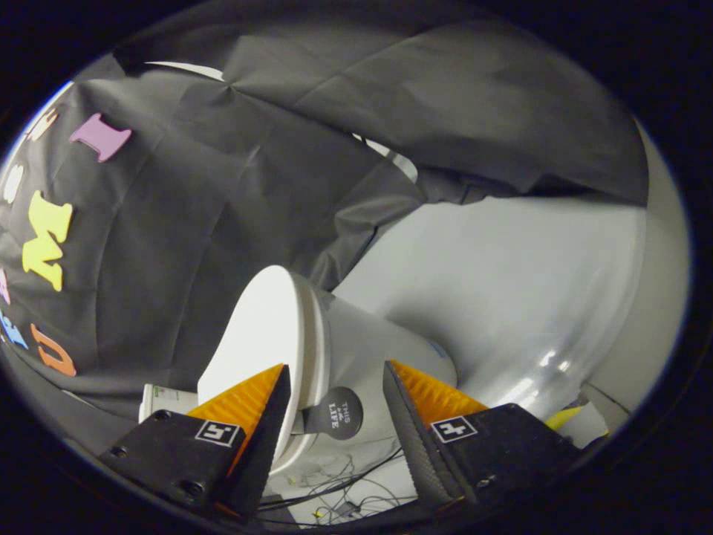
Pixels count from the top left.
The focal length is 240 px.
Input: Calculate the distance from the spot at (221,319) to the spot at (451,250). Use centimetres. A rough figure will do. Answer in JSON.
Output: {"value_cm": 96}
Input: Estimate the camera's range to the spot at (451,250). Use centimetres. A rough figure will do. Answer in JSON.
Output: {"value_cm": 68}
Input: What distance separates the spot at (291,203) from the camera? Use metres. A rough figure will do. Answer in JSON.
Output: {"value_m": 0.89}
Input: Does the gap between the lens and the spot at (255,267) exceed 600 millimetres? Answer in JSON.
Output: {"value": true}
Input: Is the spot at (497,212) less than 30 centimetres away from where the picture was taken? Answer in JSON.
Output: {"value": false}
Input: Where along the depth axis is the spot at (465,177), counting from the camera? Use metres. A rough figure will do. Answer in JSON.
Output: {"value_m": 0.61}
